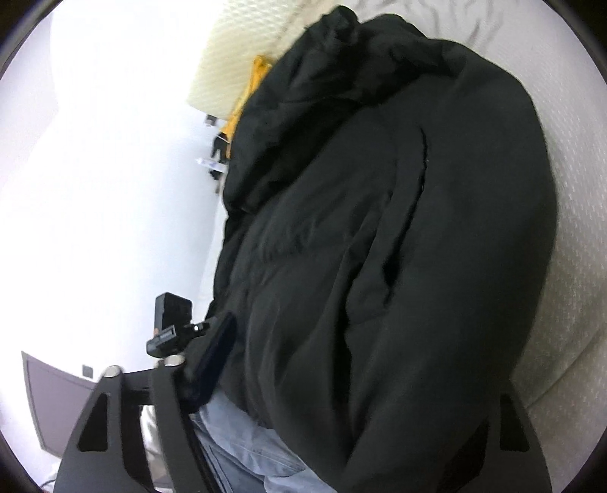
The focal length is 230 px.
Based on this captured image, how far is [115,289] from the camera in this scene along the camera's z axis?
3.709 ft

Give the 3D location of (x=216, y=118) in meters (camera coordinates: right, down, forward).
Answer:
(-0.628, -0.973, 1.405)

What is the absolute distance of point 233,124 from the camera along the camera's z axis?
3.823ft

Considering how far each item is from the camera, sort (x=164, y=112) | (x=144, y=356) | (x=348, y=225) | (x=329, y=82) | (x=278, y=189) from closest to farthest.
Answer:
(x=348, y=225) < (x=329, y=82) < (x=278, y=189) < (x=144, y=356) < (x=164, y=112)

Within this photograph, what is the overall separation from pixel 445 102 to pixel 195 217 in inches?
66.48

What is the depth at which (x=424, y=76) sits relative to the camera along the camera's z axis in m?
0.135

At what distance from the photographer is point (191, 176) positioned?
1.581 m

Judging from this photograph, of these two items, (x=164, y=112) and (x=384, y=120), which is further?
(x=164, y=112)

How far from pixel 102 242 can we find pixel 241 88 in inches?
51.29

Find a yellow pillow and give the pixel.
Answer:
[250, 90]

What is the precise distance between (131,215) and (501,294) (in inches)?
68.67

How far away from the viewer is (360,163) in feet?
0.607

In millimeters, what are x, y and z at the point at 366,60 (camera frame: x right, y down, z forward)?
(63, -188, 163)

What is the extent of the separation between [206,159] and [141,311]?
1.087 meters

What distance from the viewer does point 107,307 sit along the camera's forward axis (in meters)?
1.079

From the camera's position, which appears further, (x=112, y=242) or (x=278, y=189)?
(x=112, y=242)

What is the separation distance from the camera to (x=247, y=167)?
0.319 meters

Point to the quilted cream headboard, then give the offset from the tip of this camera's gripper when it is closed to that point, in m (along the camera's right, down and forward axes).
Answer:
(235, 61), offset (-0.346, -1.024, 0.732)

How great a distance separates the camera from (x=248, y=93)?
0.983m
